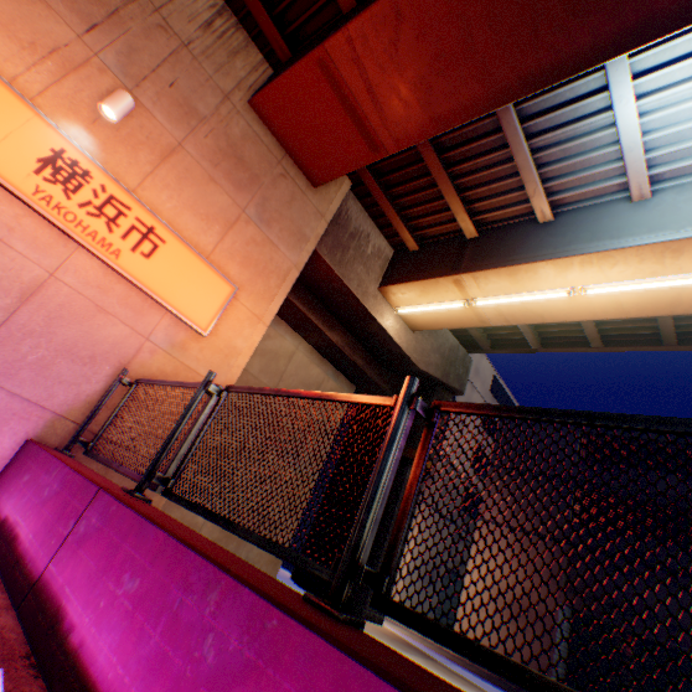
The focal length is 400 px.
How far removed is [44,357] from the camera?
17.6ft

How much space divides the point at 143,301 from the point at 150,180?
6.45ft

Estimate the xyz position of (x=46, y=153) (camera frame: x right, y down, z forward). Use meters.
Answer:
(-3.98, -2.58, 5.30)

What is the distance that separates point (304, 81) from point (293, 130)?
3.55 ft

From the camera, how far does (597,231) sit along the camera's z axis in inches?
302

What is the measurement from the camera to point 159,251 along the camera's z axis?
20.8 ft

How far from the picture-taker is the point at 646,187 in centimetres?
724

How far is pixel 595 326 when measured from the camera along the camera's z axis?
1152cm

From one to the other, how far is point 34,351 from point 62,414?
2.99ft

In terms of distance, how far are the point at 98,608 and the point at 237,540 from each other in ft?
30.1

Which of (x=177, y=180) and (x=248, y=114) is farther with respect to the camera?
(x=248, y=114)

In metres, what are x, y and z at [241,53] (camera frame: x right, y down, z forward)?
(-2.04, -5.72, 7.58)

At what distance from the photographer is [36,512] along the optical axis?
3.66 metres

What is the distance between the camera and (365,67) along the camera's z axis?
245 inches

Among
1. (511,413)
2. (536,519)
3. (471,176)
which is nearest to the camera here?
(511,413)

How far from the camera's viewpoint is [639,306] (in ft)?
26.7

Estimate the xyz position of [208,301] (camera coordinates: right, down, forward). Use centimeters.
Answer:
(-237, -79, 693)

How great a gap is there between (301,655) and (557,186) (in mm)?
9453

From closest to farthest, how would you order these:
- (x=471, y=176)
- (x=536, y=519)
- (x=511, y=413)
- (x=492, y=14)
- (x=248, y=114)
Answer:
1. (x=511, y=413)
2. (x=492, y=14)
3. (x=248, y=114)
4. (x=471, y=176)
5. (x=536, y=519)

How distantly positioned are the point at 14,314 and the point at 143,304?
5.07 feet

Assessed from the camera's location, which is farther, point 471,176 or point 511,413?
point 471,176

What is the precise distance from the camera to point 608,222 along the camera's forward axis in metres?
7.64

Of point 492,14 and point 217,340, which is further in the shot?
point 217,340
